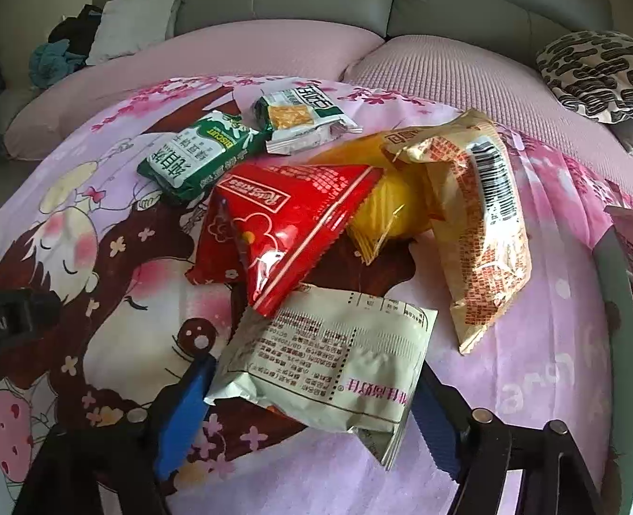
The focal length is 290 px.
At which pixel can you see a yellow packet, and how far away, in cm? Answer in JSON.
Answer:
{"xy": [389, 212], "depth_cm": 12.0}

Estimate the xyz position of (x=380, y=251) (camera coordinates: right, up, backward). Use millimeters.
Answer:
(32, 3, -146)

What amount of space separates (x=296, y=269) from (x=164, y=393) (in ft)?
0.20

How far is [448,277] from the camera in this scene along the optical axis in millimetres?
119

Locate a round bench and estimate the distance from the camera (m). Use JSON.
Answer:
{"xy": [514, 418], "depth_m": 0.093}

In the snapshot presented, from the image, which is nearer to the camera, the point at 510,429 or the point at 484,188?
the point at 510,429

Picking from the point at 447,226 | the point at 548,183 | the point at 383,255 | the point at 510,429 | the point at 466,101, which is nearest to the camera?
the point at 510,429

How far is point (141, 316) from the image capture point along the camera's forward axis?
0.13 metres

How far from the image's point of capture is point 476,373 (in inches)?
4.23

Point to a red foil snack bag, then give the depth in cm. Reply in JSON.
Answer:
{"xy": [286, 227], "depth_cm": 9.6}

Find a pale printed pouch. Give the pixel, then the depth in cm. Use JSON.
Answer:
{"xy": [330, 359], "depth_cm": 9.0}

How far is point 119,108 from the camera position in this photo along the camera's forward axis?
277 mm

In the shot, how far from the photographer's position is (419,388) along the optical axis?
0.293 ft

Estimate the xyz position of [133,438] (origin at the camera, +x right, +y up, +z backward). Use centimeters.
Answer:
(-4.9, -4.8, -5.6)

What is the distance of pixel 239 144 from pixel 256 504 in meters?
0.19

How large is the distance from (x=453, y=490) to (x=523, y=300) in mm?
102

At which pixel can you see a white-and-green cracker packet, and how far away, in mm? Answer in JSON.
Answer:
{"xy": [301, 119], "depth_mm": 183}

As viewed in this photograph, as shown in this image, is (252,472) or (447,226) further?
(447,226)

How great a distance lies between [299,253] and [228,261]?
0.120ft

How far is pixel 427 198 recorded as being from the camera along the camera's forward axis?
119 millimetres

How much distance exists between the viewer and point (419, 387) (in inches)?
3.52

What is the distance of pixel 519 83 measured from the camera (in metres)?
0.33

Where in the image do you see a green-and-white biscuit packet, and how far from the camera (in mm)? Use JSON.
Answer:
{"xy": [200, 156], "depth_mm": 159}
